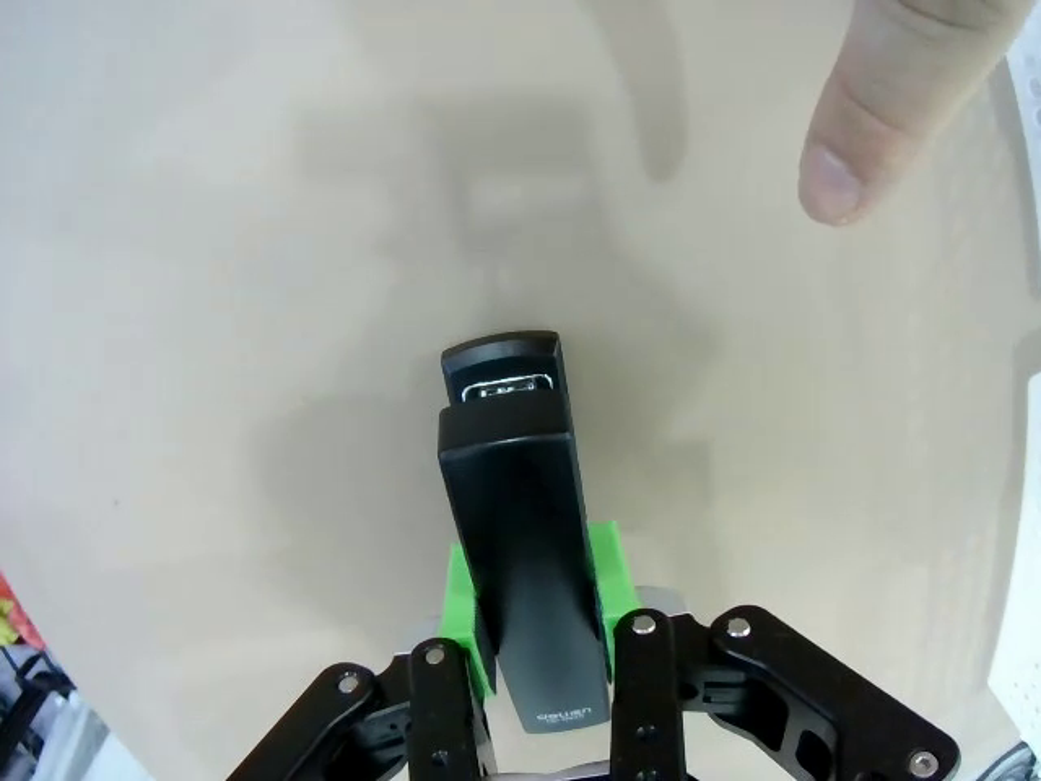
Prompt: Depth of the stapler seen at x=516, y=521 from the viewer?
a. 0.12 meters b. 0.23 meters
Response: a. 0.12 meters

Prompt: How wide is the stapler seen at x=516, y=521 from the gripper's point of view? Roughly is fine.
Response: 0.03 meters

